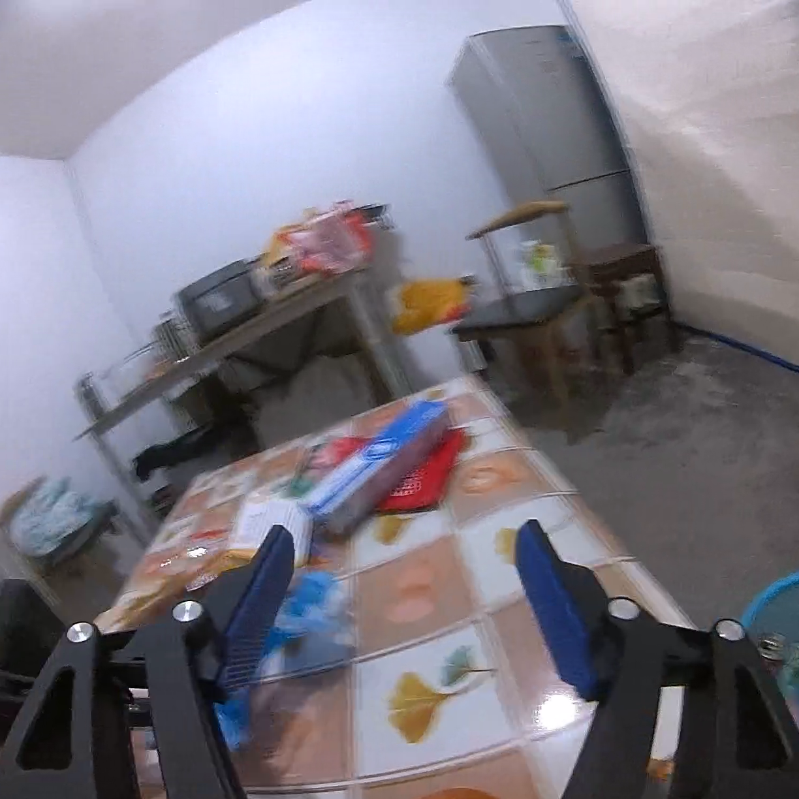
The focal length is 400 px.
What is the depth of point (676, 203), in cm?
117.2
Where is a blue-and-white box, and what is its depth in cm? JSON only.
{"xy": [379, 463], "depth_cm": 42.8}
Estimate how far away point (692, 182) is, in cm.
100.7
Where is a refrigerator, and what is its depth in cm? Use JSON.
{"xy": [544, 124], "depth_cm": 137.4}
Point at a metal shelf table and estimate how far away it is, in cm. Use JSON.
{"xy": [254, 328], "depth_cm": 107.2}
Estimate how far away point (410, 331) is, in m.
2.018
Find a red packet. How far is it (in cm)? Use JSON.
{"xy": [425, 476], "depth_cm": 43.8}
